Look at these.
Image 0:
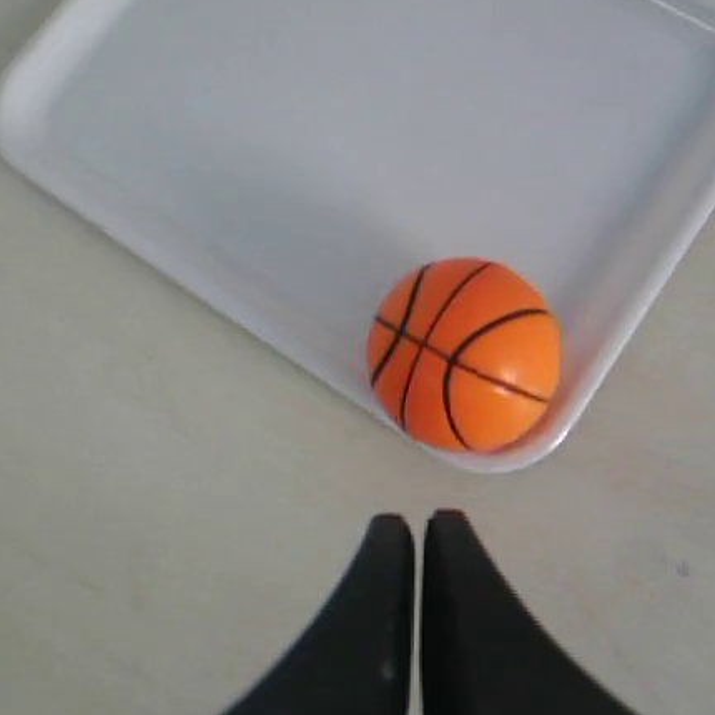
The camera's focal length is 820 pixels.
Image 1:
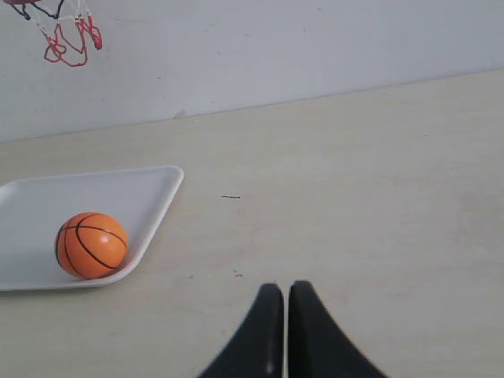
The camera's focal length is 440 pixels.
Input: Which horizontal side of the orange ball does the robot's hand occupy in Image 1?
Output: Right.
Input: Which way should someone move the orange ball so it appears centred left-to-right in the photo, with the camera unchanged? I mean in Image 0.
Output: Left.
